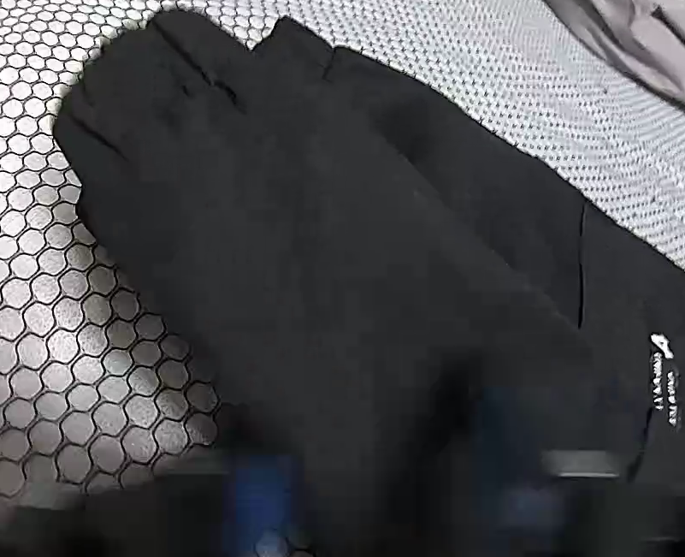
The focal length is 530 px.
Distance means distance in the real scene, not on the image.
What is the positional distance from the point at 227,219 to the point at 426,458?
0.240ft

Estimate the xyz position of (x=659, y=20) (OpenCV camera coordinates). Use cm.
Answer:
(42.3, -34.3, 55.7)

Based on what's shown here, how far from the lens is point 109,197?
0.12 metres

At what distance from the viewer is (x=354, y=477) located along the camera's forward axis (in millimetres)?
115

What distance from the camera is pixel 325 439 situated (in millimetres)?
116

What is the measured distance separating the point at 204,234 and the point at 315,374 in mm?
42

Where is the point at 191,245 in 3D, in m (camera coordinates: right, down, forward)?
(-0.036, -0.007, 0.122)

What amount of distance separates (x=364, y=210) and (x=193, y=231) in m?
0.04

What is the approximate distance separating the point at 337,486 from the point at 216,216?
2.71 inches

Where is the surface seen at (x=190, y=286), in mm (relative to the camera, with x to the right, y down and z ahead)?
(-35, 2, 120)

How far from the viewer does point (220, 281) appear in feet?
0.40

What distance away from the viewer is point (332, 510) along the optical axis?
0.11 metres

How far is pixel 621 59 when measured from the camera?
57.5 centimetres

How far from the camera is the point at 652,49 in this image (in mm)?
564

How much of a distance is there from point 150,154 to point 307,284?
5.2 centimetres

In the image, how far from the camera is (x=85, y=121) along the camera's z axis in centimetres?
12.2

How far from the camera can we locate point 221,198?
12.7 cm
